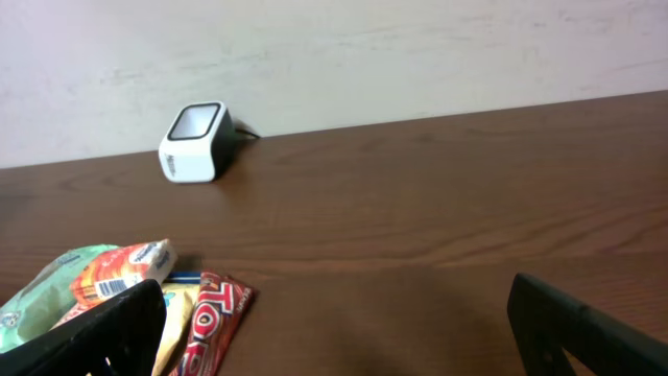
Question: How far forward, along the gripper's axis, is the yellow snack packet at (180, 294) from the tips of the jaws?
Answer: Approx. 0.153 m.

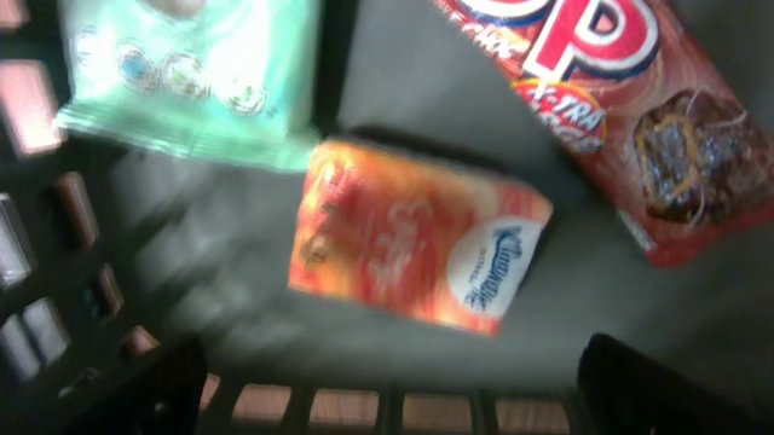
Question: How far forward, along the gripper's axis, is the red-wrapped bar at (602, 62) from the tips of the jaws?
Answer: Approx. 0.040 m.

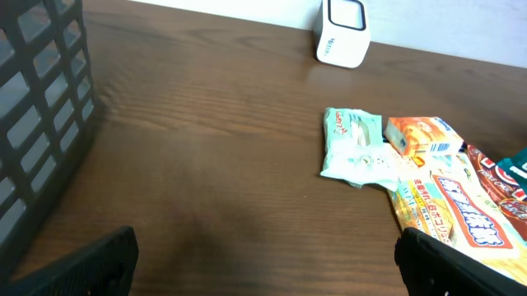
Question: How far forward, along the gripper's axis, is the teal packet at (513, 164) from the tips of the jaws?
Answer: Approx. 0.229 m.

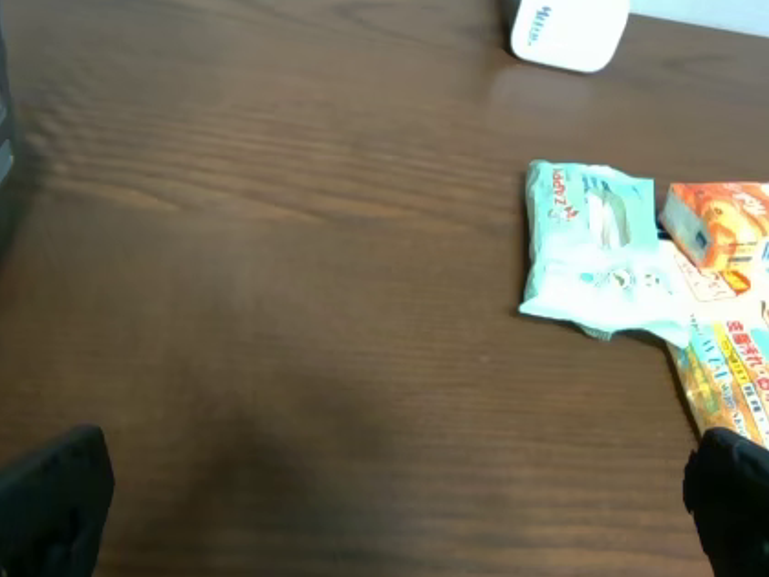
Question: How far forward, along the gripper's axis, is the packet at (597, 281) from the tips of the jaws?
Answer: Approx. 0.187 m.

